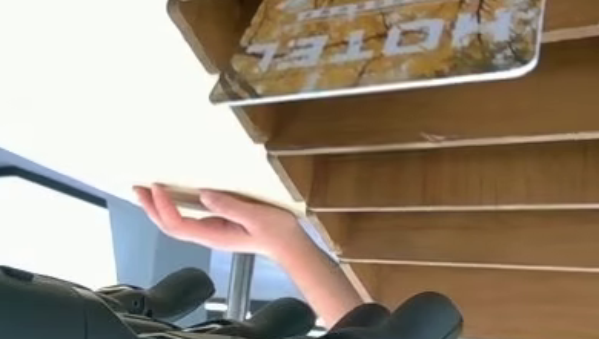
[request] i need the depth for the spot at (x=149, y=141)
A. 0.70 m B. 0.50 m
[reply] B
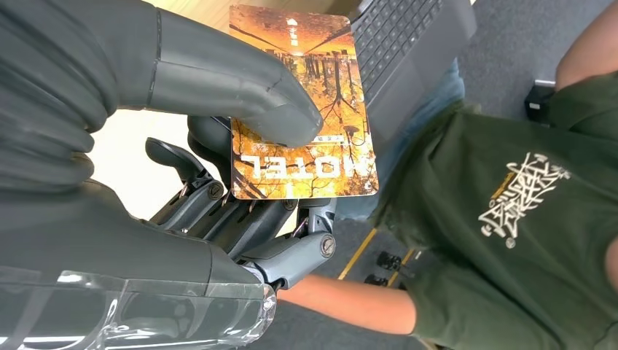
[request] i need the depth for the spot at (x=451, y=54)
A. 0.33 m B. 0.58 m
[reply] B
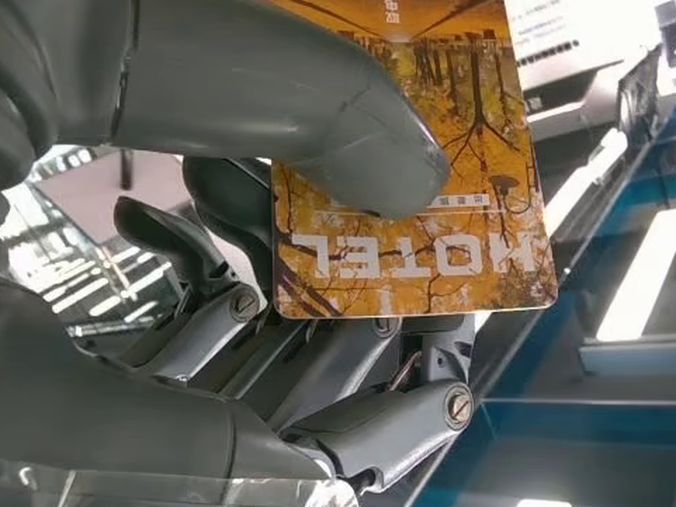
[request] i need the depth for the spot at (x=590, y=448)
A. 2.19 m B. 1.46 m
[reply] A
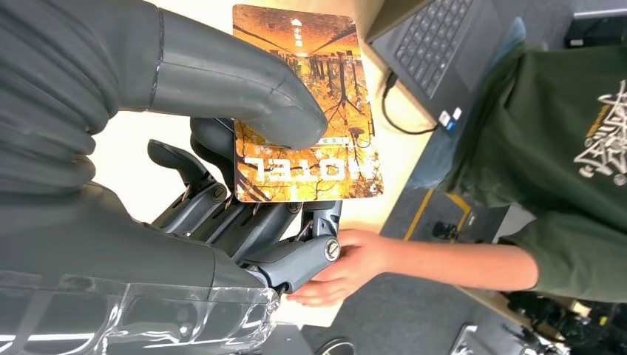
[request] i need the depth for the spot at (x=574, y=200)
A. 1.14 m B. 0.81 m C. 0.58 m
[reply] C
